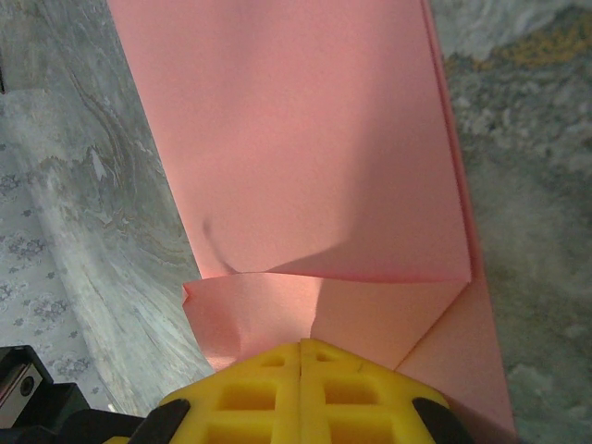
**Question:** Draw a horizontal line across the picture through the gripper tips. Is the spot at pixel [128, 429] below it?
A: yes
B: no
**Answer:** A

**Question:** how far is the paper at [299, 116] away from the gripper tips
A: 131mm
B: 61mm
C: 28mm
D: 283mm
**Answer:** B

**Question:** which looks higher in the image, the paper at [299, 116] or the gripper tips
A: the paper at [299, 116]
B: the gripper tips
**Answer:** A

